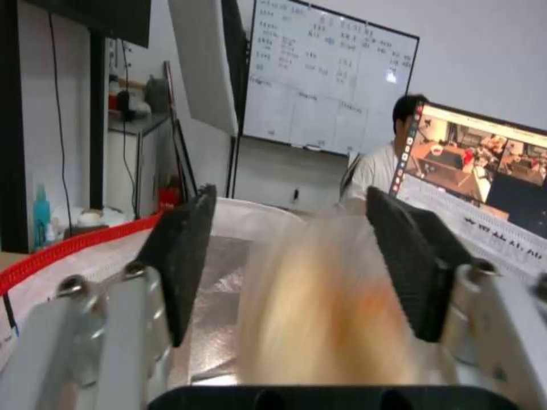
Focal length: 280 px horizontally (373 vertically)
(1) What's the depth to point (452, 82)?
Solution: It's roughly 9.4ft from the lens.
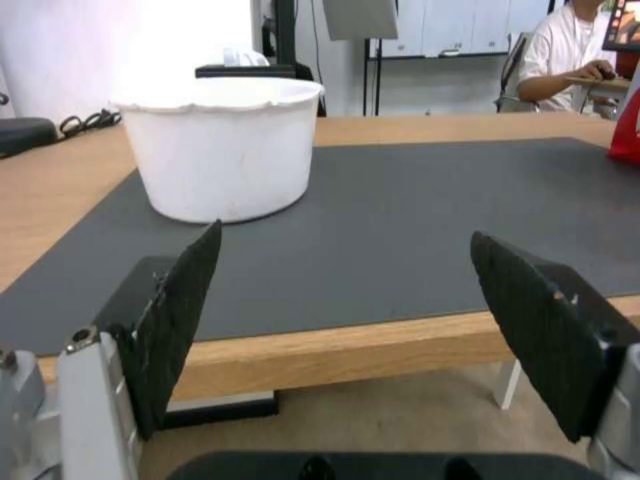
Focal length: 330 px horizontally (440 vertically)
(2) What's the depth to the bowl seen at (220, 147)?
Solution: It's roughly 1.0ft from the lens.
